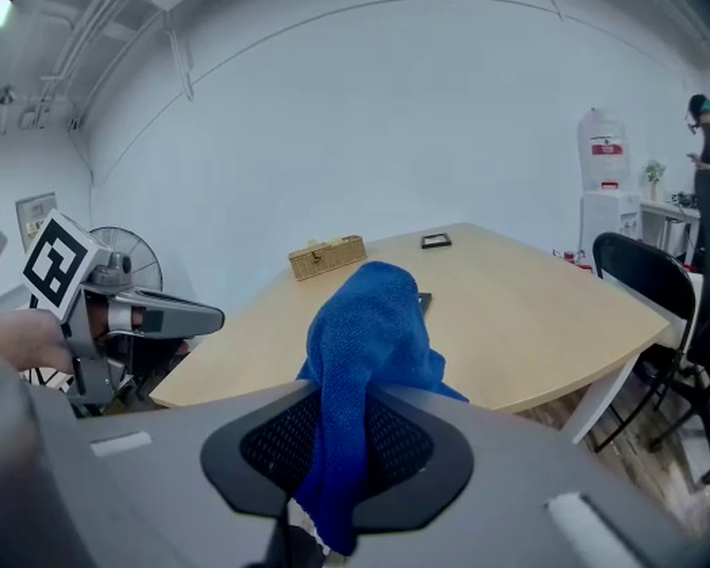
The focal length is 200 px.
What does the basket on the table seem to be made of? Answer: It seems to be made of woven wicker or a similar straw-like material.
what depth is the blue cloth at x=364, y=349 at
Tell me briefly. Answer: Depth: 10.0 cm.
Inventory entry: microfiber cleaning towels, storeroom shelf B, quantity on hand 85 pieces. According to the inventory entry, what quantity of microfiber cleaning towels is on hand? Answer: 85 pieces
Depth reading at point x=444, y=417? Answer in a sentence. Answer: It's roughly 6.6 cm from the lens.
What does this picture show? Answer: A gripper holds a blue cloth in front of a light wooden table in a white-walled room, with a basket on the table and a water dispenser in the background.
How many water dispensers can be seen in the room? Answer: Just one.
